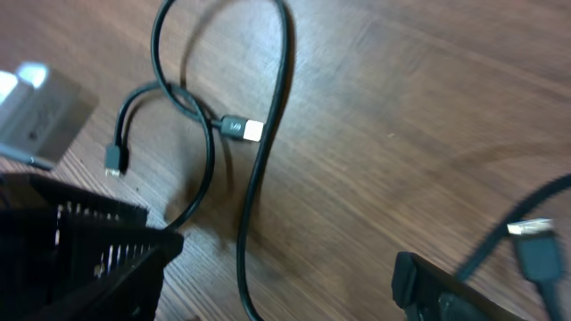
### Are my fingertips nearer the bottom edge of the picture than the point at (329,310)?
no

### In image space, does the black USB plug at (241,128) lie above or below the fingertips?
above

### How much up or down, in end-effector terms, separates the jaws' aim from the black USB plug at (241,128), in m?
up 0.007

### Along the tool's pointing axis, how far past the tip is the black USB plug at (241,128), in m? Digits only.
0.121

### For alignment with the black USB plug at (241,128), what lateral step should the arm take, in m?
left 0.030

